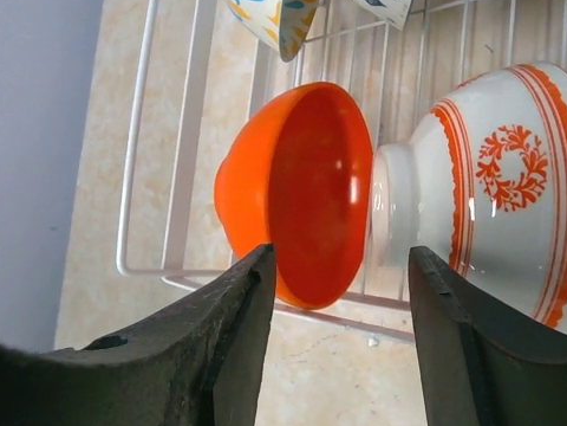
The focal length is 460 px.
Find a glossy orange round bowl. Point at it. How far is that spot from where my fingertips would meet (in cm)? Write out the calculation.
Where the fingertips would meet: at (342, 259), depth ≈ 14.9 cm
Glossy orange round bowl: at (292, 180), depth ≈ 24.5 cm
Ahead = object depth - fingertip depth = 24.5 - 14.9 = 9.6 cm
Right of the fingertips ≈ -2.9 cm
Down from the fingertips ≈ -2.9 cm
Total distance = sqrt(ahead^2 + right^2 + down^2) = sqrt(9.6^2 + (-2.9)^2 + (-2.9)^2) = 10.4 cm
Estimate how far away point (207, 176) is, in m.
0.454
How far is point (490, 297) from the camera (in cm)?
10.4
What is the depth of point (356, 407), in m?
0.318
